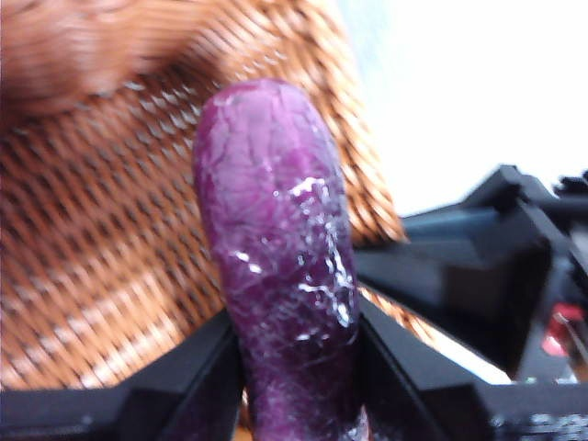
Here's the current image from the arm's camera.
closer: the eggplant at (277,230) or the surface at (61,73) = the eggplant at (277,230)
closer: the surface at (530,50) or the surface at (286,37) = the surface at (286,37)
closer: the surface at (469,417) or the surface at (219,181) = the surface at (469,417)
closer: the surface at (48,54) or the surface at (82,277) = the surface at (48,54)
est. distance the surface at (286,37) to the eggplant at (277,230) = 12.3 cm
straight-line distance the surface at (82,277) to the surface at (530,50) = 53.6 cm
